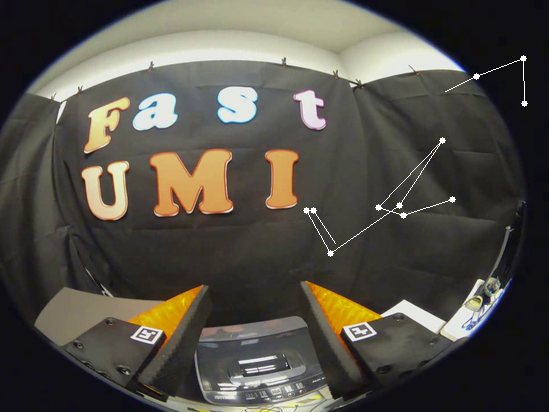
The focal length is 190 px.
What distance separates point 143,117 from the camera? 69.0 centimeters
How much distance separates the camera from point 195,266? 86.9 centimeters
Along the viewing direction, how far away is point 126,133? 67.2 centimeters
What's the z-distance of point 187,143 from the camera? 79.4 centimeters
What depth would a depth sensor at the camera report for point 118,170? 68.8 centimeters
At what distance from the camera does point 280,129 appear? 93.4 centimeters
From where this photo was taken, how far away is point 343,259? 108.2 centimeters
